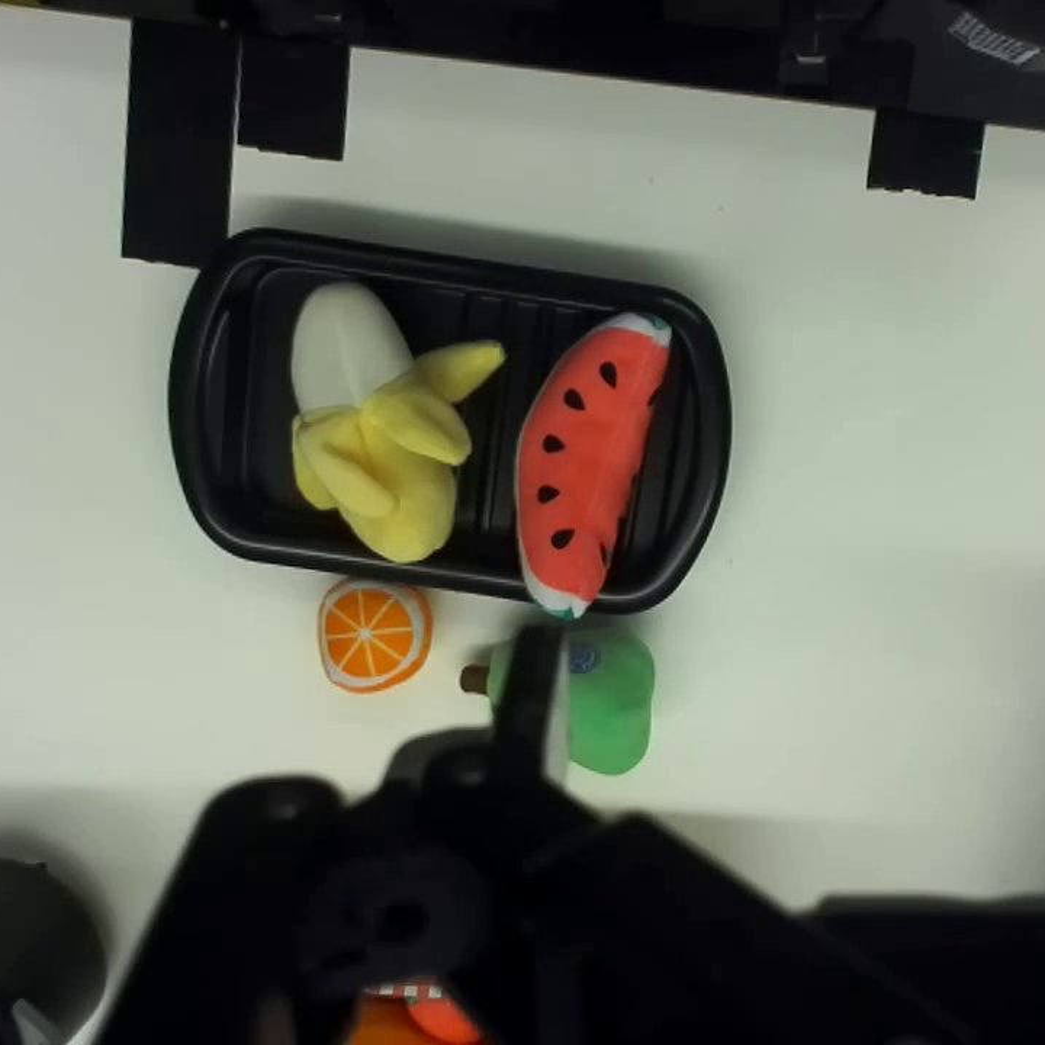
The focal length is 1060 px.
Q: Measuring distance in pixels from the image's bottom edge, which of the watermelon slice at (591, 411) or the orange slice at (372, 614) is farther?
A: The watermelon slice.
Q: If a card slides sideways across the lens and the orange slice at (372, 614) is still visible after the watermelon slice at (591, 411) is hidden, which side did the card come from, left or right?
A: Right.
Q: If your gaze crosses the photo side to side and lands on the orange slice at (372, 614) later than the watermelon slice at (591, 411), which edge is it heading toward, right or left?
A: Left.
